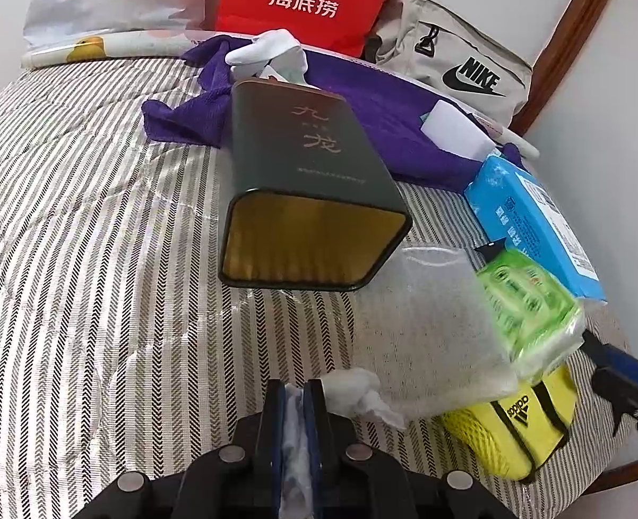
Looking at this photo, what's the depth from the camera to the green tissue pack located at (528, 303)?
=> 155 mm
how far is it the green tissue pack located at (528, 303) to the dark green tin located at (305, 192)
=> 135 mm
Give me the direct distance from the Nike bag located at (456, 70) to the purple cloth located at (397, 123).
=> 230 mm
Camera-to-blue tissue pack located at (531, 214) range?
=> 229 mm
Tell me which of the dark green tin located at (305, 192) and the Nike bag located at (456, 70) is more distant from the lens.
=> The Nike bag
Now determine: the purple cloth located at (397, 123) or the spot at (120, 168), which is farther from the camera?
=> The purple cloth located at (397, 123)
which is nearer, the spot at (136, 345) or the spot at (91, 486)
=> The spot at (91, 486)
